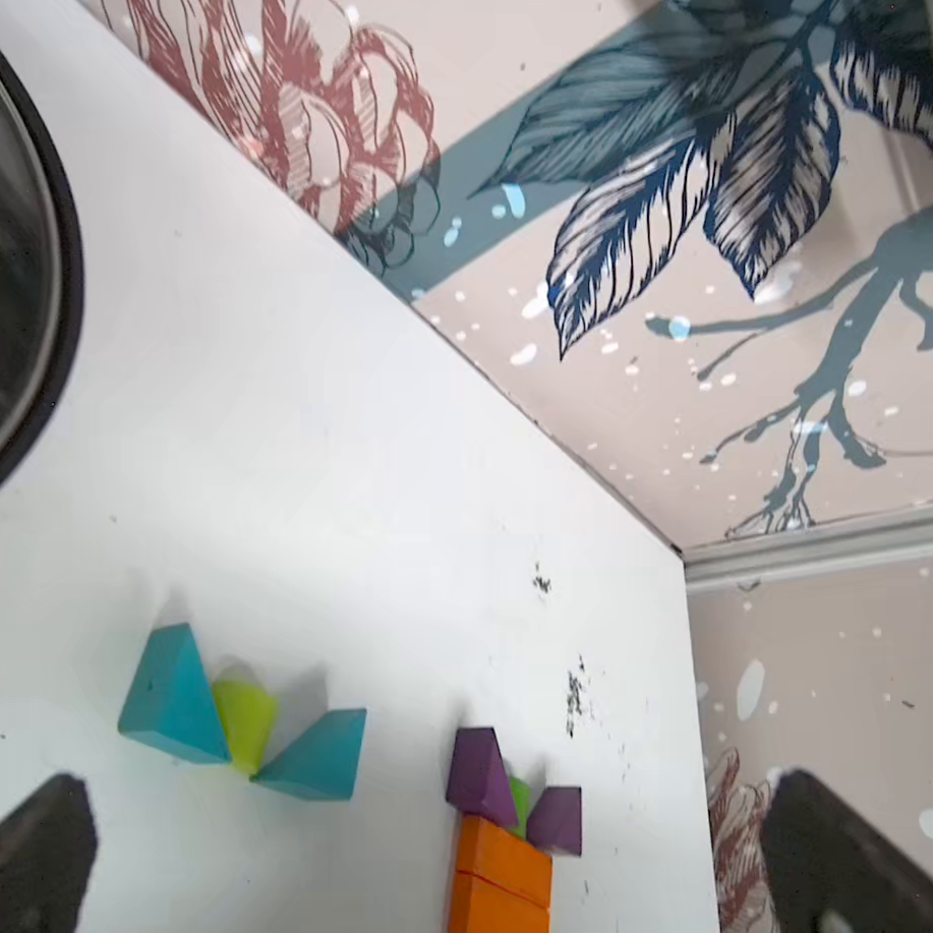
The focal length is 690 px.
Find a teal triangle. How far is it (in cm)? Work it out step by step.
Pixel: (169, 718)
Opposite edges: (120, 718), (210, 690)
Apparent size = √((210 − 120)² + (718 − 690)²) = 94 px
Real size ≈ 3.6 cm
Depth = focal length × real size / apparent size = 690 × 3.6 / 94 = 26.4 cm
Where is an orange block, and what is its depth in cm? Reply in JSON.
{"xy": [494, 854], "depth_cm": 42.1}
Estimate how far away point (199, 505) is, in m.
0.34
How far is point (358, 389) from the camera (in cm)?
46.1
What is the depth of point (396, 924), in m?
0.36
